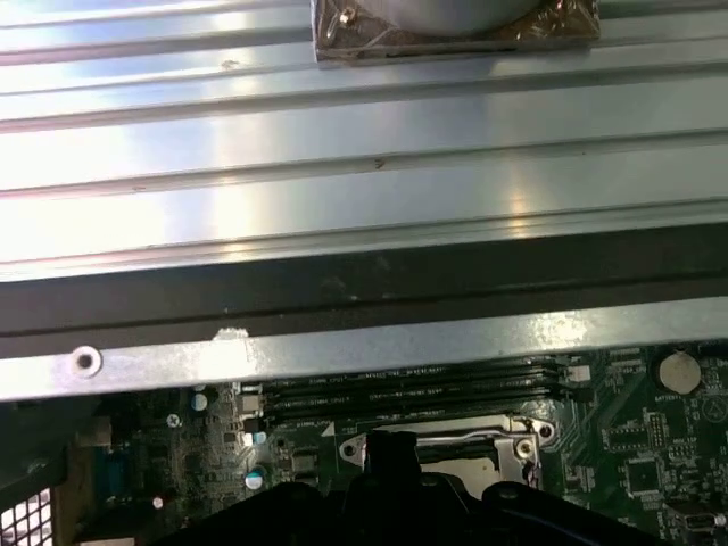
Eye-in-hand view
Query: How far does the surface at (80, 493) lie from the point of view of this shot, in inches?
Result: 7in
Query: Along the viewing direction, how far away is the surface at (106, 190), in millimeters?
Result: 249mm
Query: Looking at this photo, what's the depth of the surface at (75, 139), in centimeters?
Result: 25cm
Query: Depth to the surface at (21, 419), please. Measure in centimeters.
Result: 13cm
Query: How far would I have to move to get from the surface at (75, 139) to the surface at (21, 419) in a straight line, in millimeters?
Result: 180mm
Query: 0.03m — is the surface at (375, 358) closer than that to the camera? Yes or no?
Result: no
